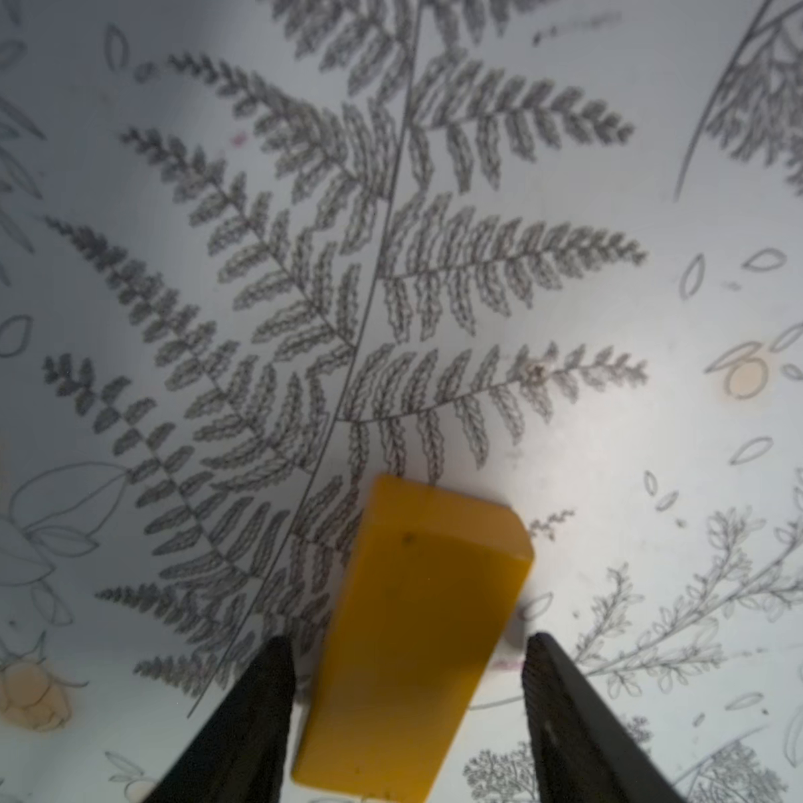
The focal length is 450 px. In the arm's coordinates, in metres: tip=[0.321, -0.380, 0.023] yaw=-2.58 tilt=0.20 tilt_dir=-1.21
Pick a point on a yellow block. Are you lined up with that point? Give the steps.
Yellow block: pixel (443, 556)
Where the gripper would land: (404, 654)
Gap right in the picture ≈ 0.006 m
Gap up in the picture ≈ 0.029 m
Picture right, in the arm's axes = (cos(yaw), sin(yaw)) = (cos(-2.58), sin(-2.58)) = (-0.846, -0.533)
Picture up, in the arm's axes = (-sin(yaw), cos(yaw)) = (0.533, -0.846)
Move = gap right × picture right + gap up × picture up = 0.006 × (-0.846, -0.533) + 0.029 × (0.533, -0.846) = (0.010, -0.028) m
Target = tip + move = (0.321, -0.380) + (0.010, -0.028) = (0.331, -0.408) m
Length of the move = √(0.010² + (-0.028)²) = 0.030 m
Lined up (within 0.02 m)? 0.030 ≥ 0.02, so no
